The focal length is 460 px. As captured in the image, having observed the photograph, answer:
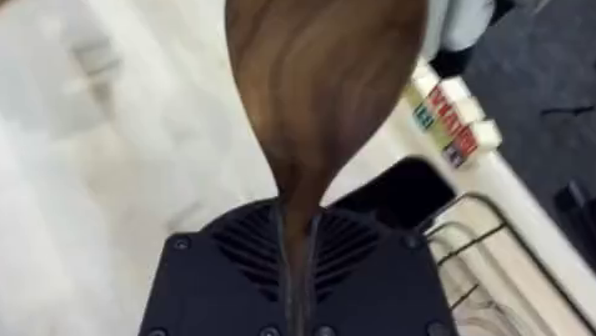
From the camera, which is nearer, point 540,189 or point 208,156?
point 208,156

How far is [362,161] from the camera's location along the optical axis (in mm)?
535

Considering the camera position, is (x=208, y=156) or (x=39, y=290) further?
(x=208, y=156)

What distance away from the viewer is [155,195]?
17.93 inches

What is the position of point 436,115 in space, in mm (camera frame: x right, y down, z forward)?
(167, -63, 554)

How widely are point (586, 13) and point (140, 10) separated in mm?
2495

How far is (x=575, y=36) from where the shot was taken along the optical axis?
7.310 feet

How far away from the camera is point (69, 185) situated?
0.438 m

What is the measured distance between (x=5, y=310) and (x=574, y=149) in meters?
2.083

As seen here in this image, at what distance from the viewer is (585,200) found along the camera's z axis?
1.672 metres

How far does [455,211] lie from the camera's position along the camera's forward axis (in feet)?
1.765

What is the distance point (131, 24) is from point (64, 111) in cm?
13.8

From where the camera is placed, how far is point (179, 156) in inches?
18.90

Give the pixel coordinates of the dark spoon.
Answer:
[324,56]

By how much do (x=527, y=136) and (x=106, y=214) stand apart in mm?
1843

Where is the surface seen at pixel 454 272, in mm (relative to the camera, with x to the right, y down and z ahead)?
(170, 115, 499)

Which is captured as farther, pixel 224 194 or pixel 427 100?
pixel 427 100

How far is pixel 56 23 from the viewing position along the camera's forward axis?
1.683 feet
